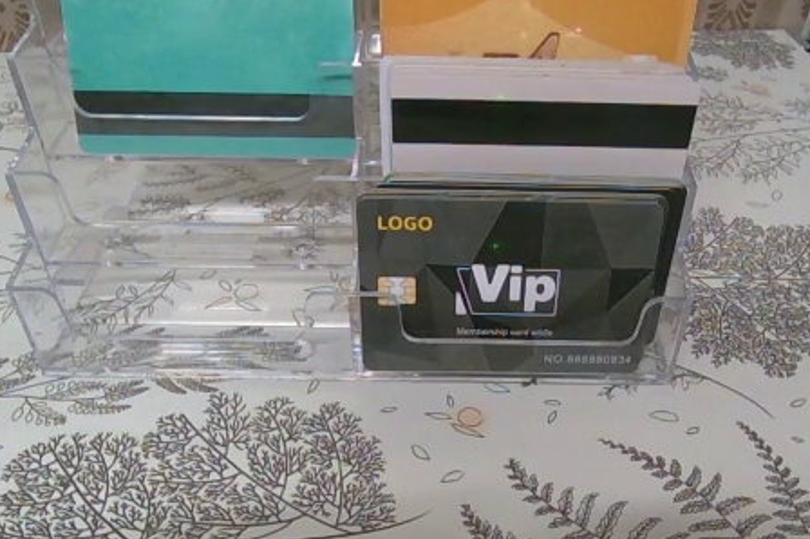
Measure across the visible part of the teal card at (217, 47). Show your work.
Actual size ≈ 8.4 cm
Edges: (67, 47), (353, 47)
Size in pixels = 353 − 67 = 286 px
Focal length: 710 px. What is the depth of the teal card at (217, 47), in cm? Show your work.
Distance = focal length × actual size ÷ size in pixels = 710 × 8.4 ÷ 286 = 20.9 cm
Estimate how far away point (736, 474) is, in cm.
20.1
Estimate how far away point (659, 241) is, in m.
0.200
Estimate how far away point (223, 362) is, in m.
0.224
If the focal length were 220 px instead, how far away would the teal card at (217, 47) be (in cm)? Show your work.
Distance = focal length × actual size ÷ size in pixels = 220 × 8.4 ÷ 286 = 6.5 cm
